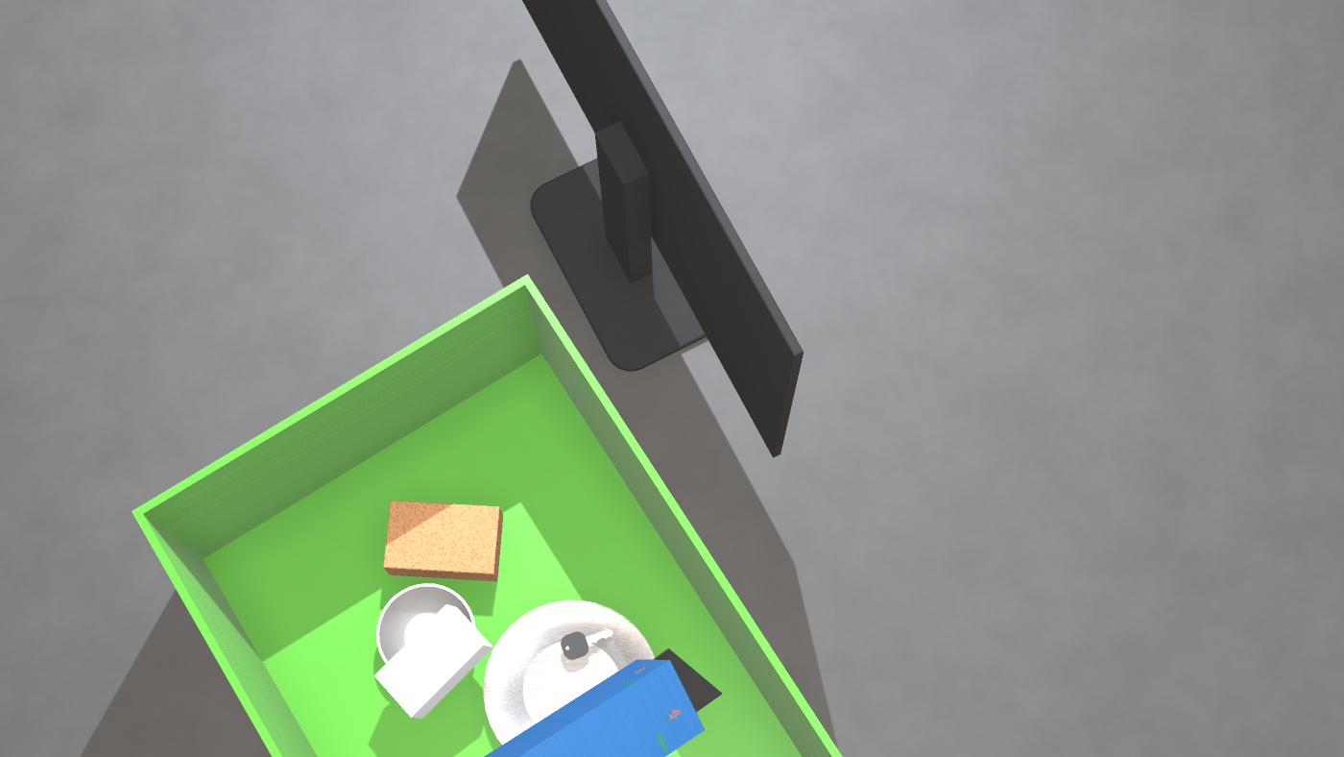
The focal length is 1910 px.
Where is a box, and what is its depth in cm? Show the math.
Location: (444, 541)
Endpoints: (387, 537), (500, 544)
Span in pixels = √((500 − 387)² + (544 − 537)²) = 113 px
Real span ≈ 10.8 cm
Depth = focal length × real span ÷ span in pixels = 1910 × 10.8 ÷ 113 = 182.5 cm
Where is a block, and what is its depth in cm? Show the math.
Location: (433, 662)
Endpoints: (395, 700), (471, 624)
Span in pixels = √((471 − 395)² + (700 − 624)²) = 107 px
Real span ≈ 9.9 cm
Depth = focal length × real span ÷ span in pixels = 1910 × 9.9 ÷ 107 = 176.7 cm
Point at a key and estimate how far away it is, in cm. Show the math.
Location: (581, 643)
Endpoints: (562, 649), (611, 633)
Span in pixels = √((611 − 562)² + (649 − 633)²) = 52 px
Real span ≈ 4.9 cm
Depth = focal length × real span ÷ span in pixels = 1910 × 4.9 ÷ 52 = 180.0 cm
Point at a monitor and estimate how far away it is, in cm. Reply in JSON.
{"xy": [663, 209], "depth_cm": 169.1}
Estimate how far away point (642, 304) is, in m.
1.915
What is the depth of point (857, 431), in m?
1.889
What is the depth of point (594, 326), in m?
1.908
